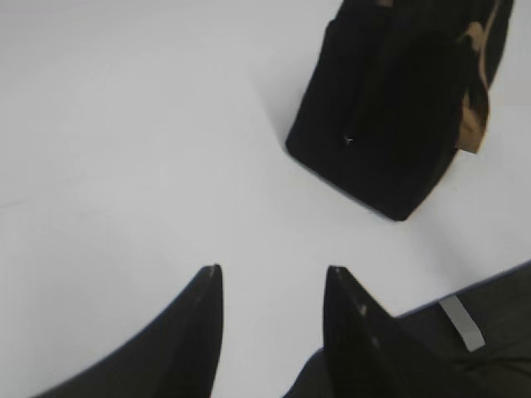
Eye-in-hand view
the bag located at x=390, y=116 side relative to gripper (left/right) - right
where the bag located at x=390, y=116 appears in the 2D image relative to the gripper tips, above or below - above
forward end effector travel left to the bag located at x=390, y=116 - 10.0 in
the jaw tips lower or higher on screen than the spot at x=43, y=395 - higher
